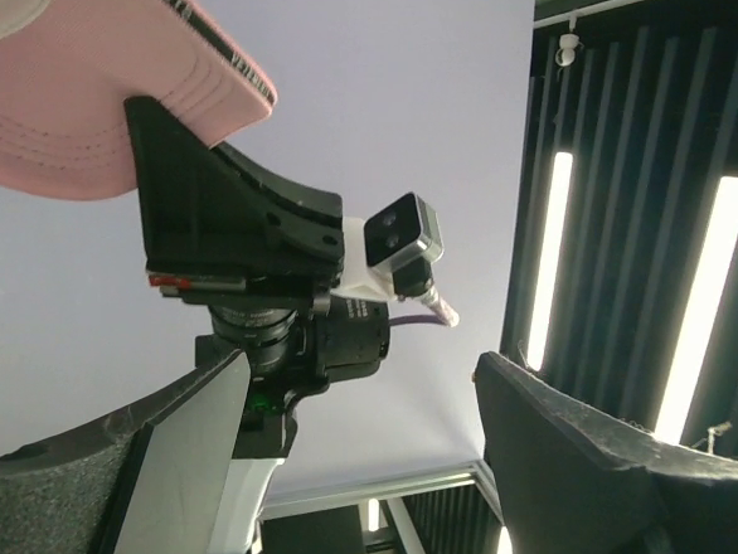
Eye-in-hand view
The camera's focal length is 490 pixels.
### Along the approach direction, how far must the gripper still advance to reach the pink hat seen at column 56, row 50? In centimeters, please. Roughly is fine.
Roughly 11cm.

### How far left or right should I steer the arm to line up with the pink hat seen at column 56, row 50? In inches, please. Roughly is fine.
Left 5in.

